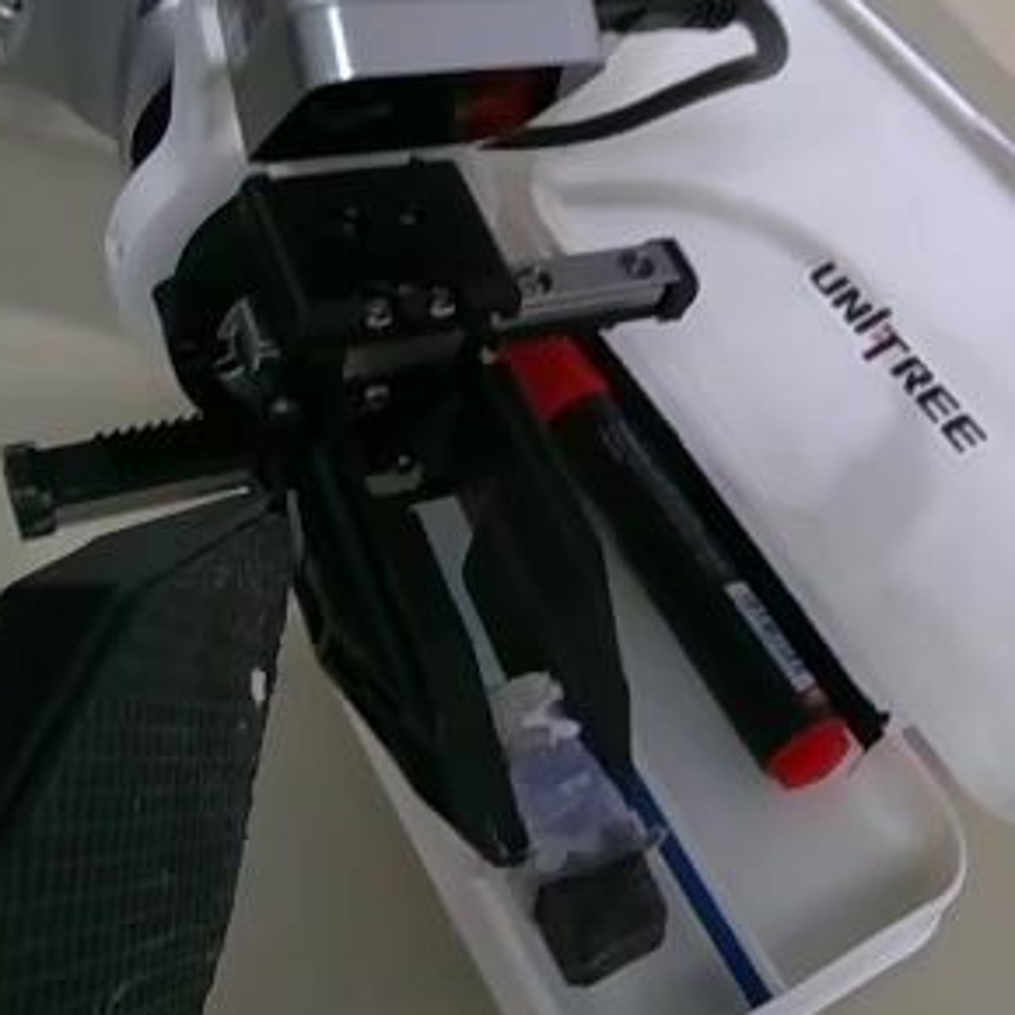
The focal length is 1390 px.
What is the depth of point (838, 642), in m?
0.282
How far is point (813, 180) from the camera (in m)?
0.303
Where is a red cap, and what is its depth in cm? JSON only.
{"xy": [813, 754], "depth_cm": 25.8}
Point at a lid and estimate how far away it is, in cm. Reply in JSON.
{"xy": [964, 421], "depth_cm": 27.7}
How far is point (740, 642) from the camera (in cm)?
26.5
